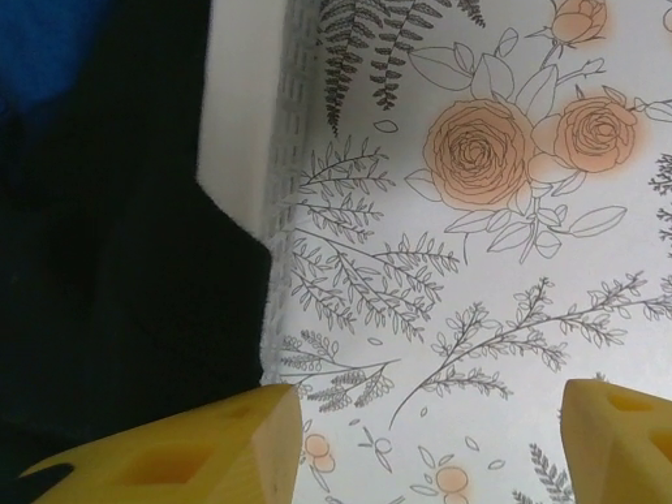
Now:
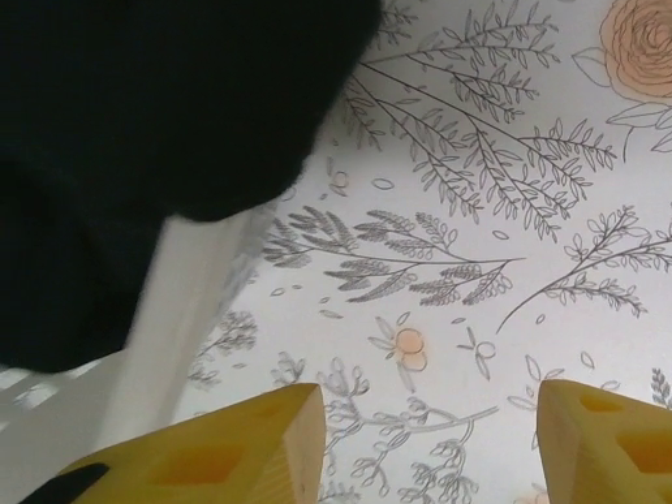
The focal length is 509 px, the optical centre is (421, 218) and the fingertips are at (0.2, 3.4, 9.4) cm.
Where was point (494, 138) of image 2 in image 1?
[353, 258]
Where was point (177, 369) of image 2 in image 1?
out of view
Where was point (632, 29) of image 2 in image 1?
[449, 149]
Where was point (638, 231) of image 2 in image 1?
[491, 323]
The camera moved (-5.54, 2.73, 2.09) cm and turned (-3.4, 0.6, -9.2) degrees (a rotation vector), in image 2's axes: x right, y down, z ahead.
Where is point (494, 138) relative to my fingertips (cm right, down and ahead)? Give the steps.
Same point in image 1: (353, 258)
Lens distortion: small
With the camera's turn undone = (353, 258) rotated by (3.4, -0.6, 9.2) degrees = (345, 216)
Disparity in x = 345 - 494 = -149 px
Pixels from centre = 345 - 421 = -76 px
Depth = (focal length * move right - pixels from centre * move ahead) / disparity = (509 * (-5.54) - (-76) * 2.09) / (-149) = (-2819.86 - (-158.84)) / (-149) = -2661.02 / (-149) = 17.9 cm
Right of the camera = (x - centre x) * depth / focal length = (494 - 421) * 17.9 / 509 = 2.6 cm
Down from the camera = (y - centre y) * depth / focal length = (138 - 218) * 17.9 / 509 = -2.8 cm
Offset = (right, down, depth) - fingertips = (2.6, -2.8, 17.9) - (0.2, 3.4, 9.4) = (2.4, -6.2, 8.5) cm
Would the fingertips close on that exact spot? no
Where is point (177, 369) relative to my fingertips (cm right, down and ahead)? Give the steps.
Same point in image 1: out of view, so can't triangulate
Depth ≈ 9.8 cm
Right of the camera = (x - centre x) * depth / focal length = (177 - 421) * 9.8 / 509 = -4.7 cm
Down from the camera = (y - centre y) * depth / focal length = (369 - 218) * 9.8 / 509 = 2.9 cm
Offset = (right, down, depth) - fingertips = (-4.7, 2.9, 9.8) - (0.2, 3.4, 9.4) = (-4.9, -0.5, 0.4) cm
Would the fingertips close on that exact spot? maybe
